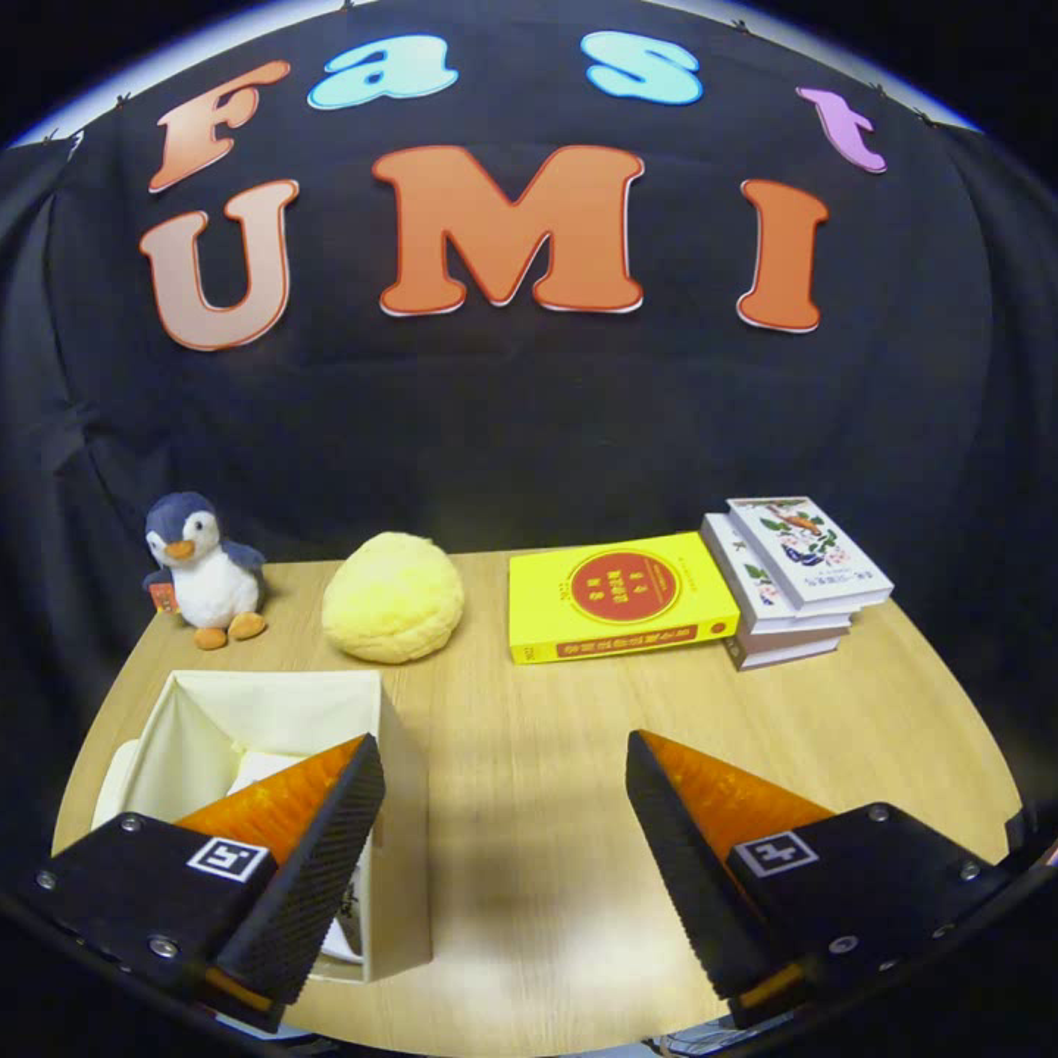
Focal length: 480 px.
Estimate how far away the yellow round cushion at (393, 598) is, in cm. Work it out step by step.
Real size ≈ 15.5 cm
Endpoints: (325, 587), (463, 610)
Size in the image = √((463 - 325)² + (610 - 587)²) = 140 px
Distance = focal length · real size / size in the image = 480 · 15.5 / 140 = 53.1 cm
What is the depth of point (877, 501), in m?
0.72
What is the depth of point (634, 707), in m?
0.46
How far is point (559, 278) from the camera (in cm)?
53.6
